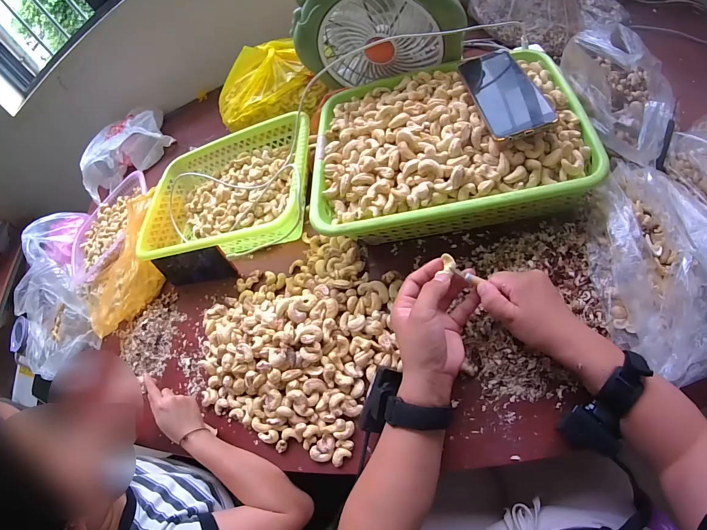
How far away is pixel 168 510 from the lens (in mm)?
323

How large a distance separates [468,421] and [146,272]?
22.53 inches

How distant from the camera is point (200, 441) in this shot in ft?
1.27

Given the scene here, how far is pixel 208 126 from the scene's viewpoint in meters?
0.88

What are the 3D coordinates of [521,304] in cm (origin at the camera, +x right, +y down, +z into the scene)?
(15.4, 3.7, 31.5)

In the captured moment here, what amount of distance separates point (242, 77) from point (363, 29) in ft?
1.03

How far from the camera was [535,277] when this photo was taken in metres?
0.32

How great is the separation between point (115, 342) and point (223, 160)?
43.2 centimetres

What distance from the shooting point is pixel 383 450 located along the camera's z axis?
0.32 m

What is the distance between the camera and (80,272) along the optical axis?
705mm

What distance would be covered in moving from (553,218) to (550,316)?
0.17 metres

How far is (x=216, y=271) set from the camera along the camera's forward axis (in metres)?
0.59

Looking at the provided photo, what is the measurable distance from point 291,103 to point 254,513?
64.4 centimetres

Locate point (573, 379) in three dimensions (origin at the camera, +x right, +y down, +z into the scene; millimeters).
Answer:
(232, 122, 329)

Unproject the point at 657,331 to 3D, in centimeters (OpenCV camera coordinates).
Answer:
(31.6, 7.2, 28.6)

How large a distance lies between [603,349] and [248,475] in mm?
399

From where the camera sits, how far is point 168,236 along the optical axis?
633 mm

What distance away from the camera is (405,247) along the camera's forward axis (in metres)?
0.48
